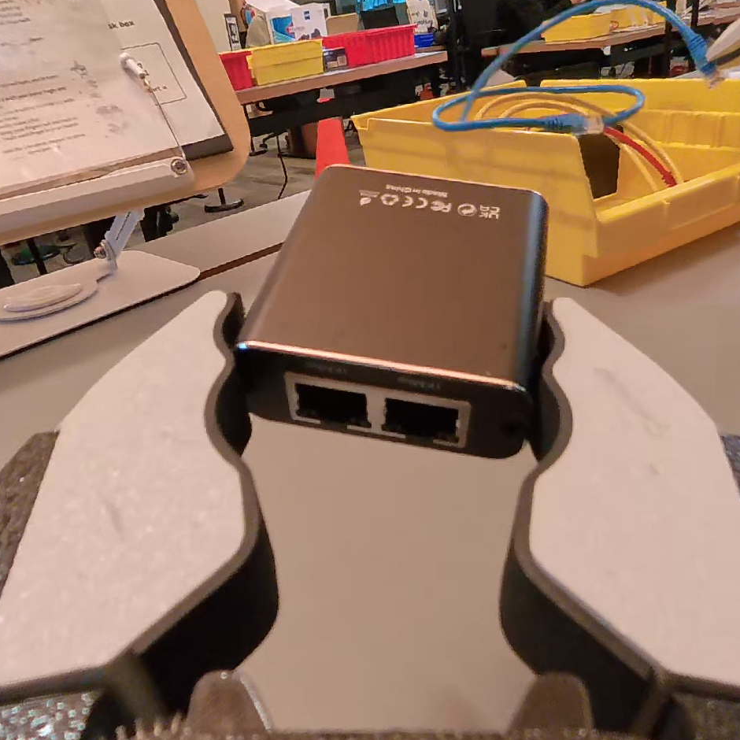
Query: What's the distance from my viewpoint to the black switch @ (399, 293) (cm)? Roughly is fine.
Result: The distance from the camera to the black switch @ (399, 293) is 12cm.
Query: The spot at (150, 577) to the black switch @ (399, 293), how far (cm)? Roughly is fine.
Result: Taking depth into account, the spot at (150, 577) and the black switch @ (399, 293) are 6cm apart.
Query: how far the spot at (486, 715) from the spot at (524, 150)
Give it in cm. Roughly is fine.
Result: The actual distance between the spot at (486, 715) and the spot at (524, 150) is close to 34cm.
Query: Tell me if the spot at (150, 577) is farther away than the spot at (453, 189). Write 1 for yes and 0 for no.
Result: 0
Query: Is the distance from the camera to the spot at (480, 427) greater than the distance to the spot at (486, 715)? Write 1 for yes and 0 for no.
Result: 0
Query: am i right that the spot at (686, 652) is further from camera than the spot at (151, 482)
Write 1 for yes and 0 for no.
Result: 0
